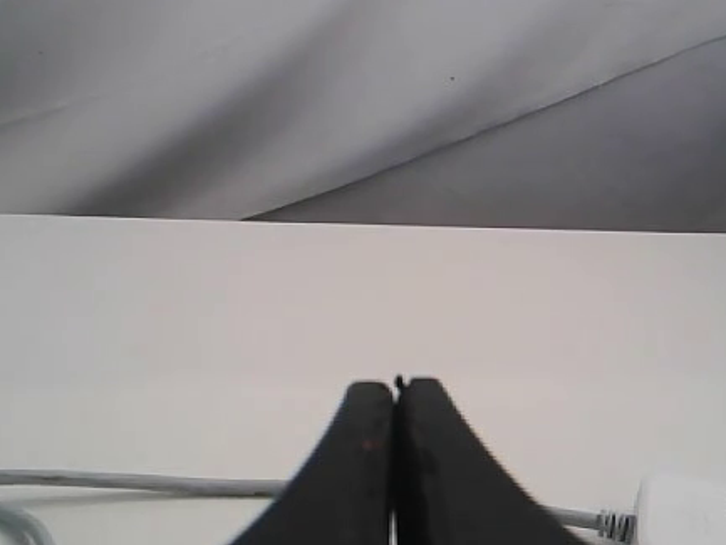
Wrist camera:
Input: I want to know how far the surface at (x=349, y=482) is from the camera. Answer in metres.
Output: 0.086 m.
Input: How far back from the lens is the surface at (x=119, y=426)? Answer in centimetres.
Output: 44.1 cm.
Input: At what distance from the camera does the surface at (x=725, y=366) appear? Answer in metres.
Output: 0.522 m.
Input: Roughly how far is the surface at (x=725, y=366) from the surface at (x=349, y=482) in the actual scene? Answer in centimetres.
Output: 49.5 cm.
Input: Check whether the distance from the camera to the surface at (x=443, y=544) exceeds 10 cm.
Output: Nope.
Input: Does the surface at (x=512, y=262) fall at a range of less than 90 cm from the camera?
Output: Yep.
